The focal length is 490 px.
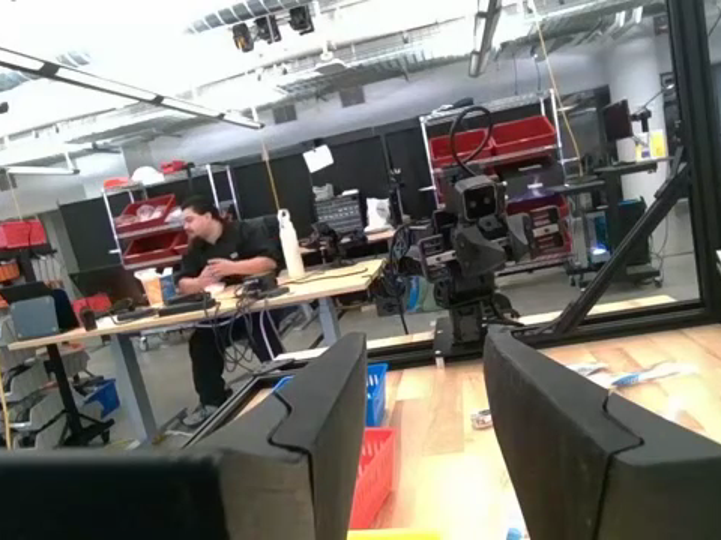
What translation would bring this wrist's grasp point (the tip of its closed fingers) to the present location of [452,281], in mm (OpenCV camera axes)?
(124, -3, 619)

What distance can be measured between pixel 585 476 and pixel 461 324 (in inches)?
27.92

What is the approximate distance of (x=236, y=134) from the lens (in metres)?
4.637

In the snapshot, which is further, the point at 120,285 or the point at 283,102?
the point at 283,102

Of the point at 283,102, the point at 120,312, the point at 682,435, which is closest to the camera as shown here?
the point at 682,435

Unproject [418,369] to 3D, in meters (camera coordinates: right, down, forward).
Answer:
(0.092, 0.158, 0.764)

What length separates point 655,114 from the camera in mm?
3864

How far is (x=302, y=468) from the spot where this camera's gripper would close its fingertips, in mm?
55

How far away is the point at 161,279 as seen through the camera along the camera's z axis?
2884mm

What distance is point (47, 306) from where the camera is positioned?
2649 mm

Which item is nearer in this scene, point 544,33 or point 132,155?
point 544,33

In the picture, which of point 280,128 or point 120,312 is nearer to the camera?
point 120,312

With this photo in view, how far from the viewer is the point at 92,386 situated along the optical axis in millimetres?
3270

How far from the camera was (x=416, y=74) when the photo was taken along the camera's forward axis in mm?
4449

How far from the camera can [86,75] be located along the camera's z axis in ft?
11.229

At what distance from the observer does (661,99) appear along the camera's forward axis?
386.6 centimetres

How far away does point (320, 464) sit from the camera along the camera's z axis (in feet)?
0.214

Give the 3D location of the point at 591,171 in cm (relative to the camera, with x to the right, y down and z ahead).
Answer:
(176.8, -75.4, 363.4)

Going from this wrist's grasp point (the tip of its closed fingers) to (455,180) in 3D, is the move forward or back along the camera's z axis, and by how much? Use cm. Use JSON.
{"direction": "forward", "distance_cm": 55.3}

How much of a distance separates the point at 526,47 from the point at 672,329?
4.308m

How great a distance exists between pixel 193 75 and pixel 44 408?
8.664 feet

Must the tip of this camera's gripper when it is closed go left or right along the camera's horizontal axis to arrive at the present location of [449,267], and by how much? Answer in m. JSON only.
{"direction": "right", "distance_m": 0.102}

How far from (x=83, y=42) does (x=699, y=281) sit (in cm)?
370.1

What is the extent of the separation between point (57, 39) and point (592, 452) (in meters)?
3.878

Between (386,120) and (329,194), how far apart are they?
1018 mm

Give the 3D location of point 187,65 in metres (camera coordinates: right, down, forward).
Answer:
(-1.323, -1.570, 3.787)

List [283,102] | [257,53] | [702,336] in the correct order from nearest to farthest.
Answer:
1. [702,336]
2. [257,53]
3. [283,102]
